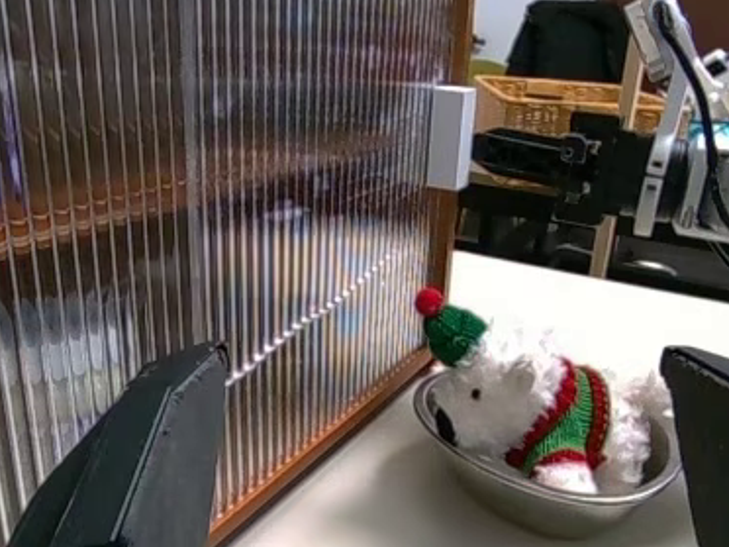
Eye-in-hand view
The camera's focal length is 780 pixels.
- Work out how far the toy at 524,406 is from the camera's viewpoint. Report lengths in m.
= 0.393
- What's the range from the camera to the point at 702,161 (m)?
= 0.425
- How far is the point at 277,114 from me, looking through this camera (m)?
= 0.332
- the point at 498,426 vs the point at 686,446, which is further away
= point at 498,426
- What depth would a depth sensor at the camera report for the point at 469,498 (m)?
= 0.398
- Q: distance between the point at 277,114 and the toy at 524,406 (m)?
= 0.191
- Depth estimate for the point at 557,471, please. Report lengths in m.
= 0.370
